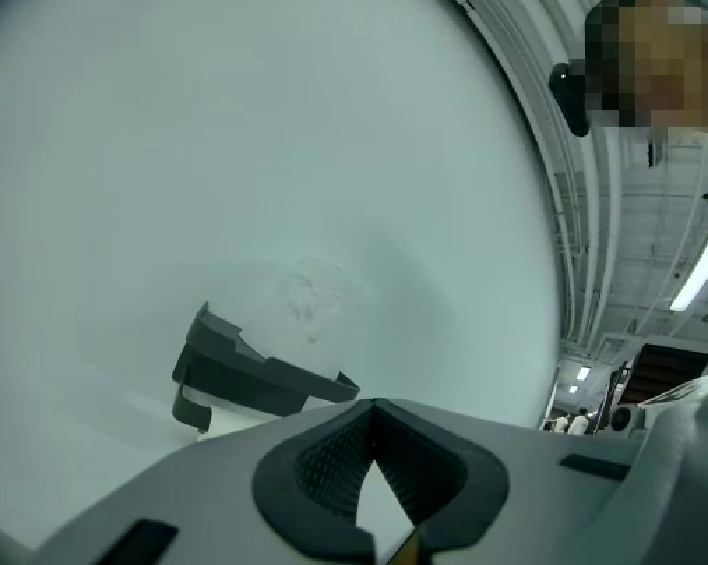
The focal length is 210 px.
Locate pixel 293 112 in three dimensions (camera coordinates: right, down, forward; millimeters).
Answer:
(-81, -227, 238)

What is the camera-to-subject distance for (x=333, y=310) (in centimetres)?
18.7

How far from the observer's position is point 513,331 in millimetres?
701

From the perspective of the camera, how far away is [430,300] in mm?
393

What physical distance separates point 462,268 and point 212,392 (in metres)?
0.51

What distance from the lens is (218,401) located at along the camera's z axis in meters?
0.20

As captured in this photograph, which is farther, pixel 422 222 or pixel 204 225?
pixel 422 222

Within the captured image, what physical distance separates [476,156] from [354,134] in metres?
0.41

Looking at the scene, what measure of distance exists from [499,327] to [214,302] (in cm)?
76.3

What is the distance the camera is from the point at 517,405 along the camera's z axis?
0.95m

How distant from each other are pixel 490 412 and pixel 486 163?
91.7 cm

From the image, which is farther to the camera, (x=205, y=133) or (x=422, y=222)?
(x=422, y=222)

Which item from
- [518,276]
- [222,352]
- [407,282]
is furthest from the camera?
[518,276]

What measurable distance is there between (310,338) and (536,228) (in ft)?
4.16

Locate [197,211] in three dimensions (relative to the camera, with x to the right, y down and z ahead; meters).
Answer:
(-0.165, -0.078, 0.193)

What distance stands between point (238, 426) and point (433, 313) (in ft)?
1.21

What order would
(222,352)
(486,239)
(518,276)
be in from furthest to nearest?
(518,276) → (486,239) → (222,352)

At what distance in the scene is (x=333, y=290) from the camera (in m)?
0.19

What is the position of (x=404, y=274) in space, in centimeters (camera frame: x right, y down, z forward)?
(8.5, -1.5, 35.0)

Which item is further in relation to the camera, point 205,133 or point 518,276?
point 518,276

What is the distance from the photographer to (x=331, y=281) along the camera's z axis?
0.19 metres

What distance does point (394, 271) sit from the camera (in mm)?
338

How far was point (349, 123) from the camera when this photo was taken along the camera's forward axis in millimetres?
283
